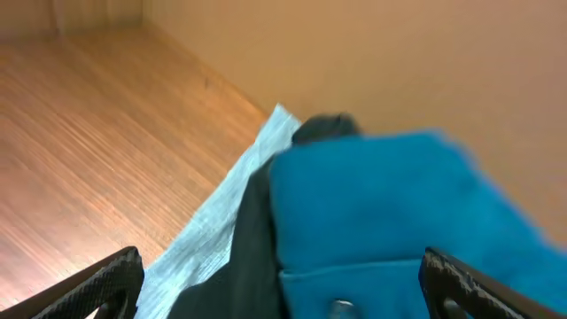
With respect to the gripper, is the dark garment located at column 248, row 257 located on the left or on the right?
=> left
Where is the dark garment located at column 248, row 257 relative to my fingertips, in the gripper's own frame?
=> left: 2.0 cm / down: 5.0 cm / forward: 5.2 cm
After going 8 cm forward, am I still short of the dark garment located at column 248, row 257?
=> no
